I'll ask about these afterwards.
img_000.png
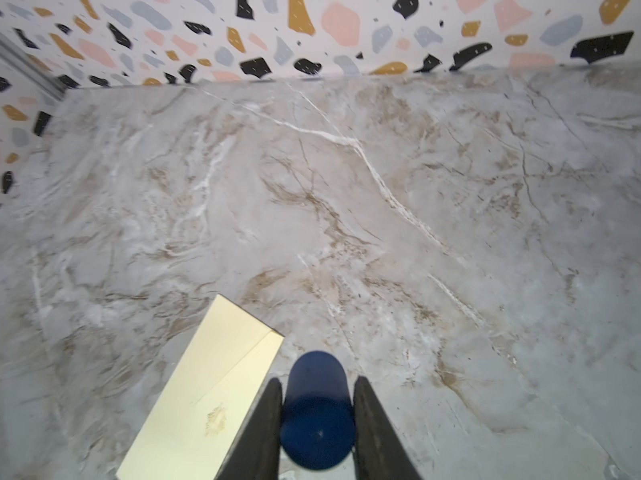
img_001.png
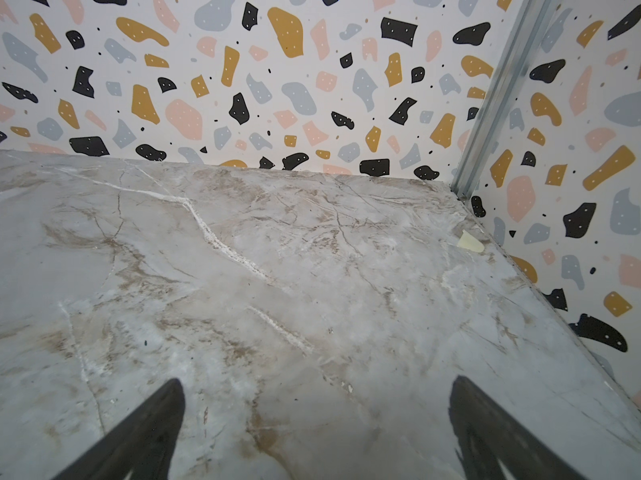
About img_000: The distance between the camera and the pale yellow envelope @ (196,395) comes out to 32 cm.
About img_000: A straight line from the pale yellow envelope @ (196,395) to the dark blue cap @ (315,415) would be 31 cm long.
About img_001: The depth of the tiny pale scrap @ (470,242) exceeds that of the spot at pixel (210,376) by 16 cm.
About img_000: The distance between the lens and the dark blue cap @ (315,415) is 8 cm.
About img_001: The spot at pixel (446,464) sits 17 cm from the camera.
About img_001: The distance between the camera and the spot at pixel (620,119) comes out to 28 cm.
